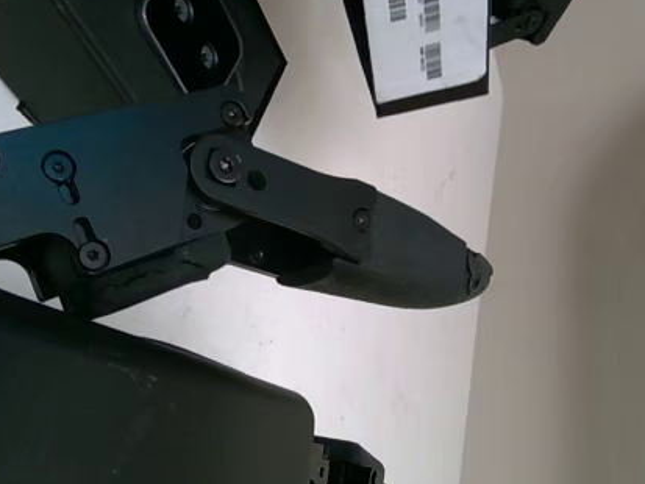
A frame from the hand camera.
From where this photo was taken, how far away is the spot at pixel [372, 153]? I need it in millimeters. Depth: 453 mm.
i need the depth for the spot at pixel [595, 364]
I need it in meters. The camera is 0.770 m from the spot at pixel [595, 364].
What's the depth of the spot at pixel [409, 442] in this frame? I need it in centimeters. Estimated at 46.6 cm.
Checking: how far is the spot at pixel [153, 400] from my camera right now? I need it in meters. Estimated at 0.070 m.
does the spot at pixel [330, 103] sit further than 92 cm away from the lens no
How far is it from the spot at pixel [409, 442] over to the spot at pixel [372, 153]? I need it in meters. roughly 0.217 m
